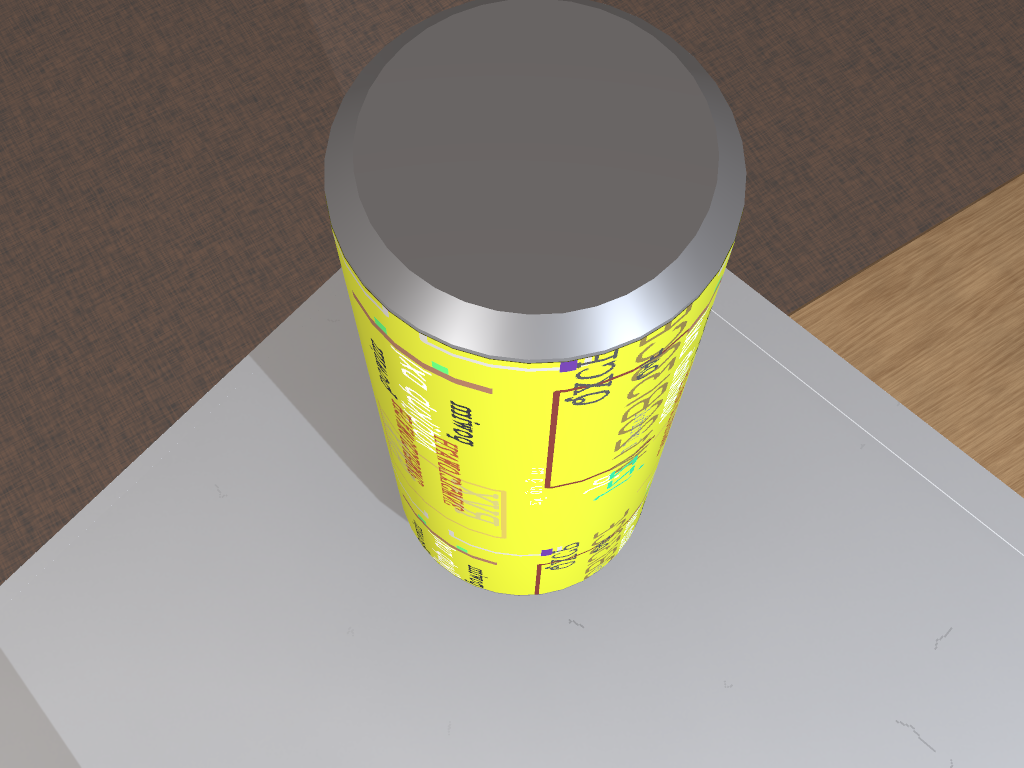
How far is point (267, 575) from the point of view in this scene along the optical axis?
0.277 meters

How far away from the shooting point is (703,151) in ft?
0.527

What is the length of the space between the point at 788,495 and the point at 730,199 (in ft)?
0.447

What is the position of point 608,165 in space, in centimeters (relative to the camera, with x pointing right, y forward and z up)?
(1.2, 16.0, 2.7)

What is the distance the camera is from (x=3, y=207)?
159.7 cm

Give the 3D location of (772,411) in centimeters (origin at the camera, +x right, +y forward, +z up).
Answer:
(5.8, 29.1, -0.6)

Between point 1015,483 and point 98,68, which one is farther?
point 98,68

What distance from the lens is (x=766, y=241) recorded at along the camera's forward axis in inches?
62.38

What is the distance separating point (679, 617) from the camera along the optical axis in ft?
0.900

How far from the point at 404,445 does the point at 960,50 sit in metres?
1.653

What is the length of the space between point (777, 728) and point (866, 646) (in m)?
0.026

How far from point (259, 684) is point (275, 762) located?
0.016 meters

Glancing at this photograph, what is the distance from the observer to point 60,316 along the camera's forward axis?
1.543 meters

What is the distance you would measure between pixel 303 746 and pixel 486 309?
0.471ft

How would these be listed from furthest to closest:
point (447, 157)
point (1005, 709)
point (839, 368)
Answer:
point (839, 368)
point (1005, 709)
point (447, 157)

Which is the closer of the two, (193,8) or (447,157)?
(447,157)

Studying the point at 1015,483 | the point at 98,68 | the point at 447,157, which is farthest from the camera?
the point at 98,68

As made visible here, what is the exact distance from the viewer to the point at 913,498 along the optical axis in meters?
0.284

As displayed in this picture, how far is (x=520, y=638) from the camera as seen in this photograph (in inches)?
10.73

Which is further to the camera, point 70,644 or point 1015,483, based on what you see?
point 1015,483

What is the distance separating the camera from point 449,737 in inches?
10.43

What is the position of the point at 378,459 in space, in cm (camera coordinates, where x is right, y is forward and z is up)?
(-2.9, 28.7, -1.7)

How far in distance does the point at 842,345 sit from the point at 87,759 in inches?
24.72
